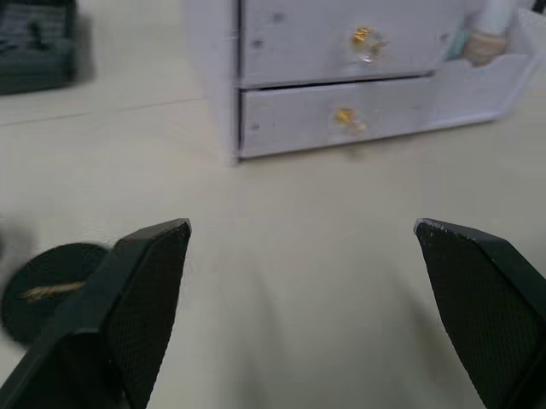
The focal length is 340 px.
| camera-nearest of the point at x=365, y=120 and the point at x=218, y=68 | the point at x=218, y=68 |
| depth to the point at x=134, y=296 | 6.2 centimetres |
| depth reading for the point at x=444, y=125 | 30.2 centimetres |
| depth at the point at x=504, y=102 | 31.7 centimetres |
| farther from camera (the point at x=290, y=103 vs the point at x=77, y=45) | the point at x=77, y=45 |
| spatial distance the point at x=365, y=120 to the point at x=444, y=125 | 9.9 centimetres |
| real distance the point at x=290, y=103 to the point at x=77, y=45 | 30.2 centimetres |
